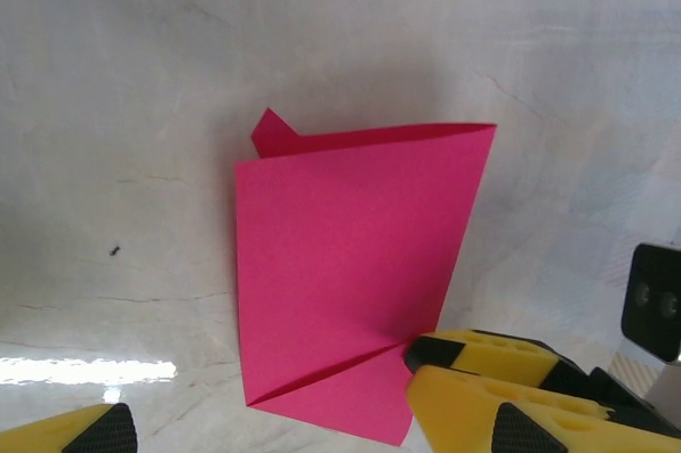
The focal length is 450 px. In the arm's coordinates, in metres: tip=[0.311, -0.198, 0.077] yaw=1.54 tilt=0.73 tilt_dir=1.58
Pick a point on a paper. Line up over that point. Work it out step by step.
Paper: pixel (352, 218)
Going straight down, the gripper lands at: (179, 314)
Offset right in the image: about 0.057 m
Offset up in the image: about 0.020 m
Image right, in the arm's axes = (cos(yaw), sin(yaw)) = (cos(1.54), sin(1.54)) = (0.031, 1.000)
Image up, in the arm's axes = (-sin(yaw), cos(yaw)) = (-1.000, 0.031)
Move = offset right * image right + offset up * image up = 0.057 * (0.031, 1.000) + 0.020 * (-1.000, 0.031) = (-0.018, 0.058) m
Target = tip + move = (0.311, -0.198) + (-0.018, 0.058) = (0.293, -0.140) m
Length of the move = sqrt((-0.018)^2 + 0.058^2) = 0.061 m
Lined up before the move (within 0.02 m)? 0.061 >= 0.02, so no
